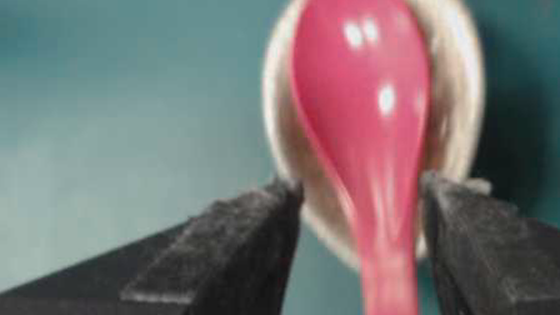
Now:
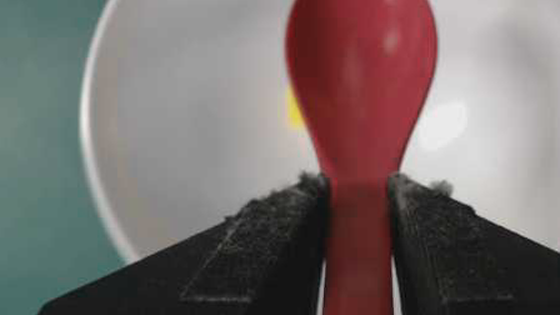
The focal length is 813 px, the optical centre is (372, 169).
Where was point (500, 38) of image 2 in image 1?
out of view
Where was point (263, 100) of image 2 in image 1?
out of view
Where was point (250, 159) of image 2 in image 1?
out of view
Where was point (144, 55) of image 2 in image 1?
out of view
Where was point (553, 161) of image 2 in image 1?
out of view
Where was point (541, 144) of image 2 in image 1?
out of view
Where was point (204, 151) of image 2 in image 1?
out of view
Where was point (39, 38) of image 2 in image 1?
out of view
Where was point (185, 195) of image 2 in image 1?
out of view
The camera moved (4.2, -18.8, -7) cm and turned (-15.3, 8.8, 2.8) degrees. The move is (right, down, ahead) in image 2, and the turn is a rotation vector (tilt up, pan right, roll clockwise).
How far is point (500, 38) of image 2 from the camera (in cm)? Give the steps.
Same point in image 1: out of view, so can't triangulate
Estimated depth ≈ 26.4 cm
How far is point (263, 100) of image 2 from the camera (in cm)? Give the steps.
Same point in image 1: out of view, so can't triangulate
Estimated depth ≈ 29.0 cm
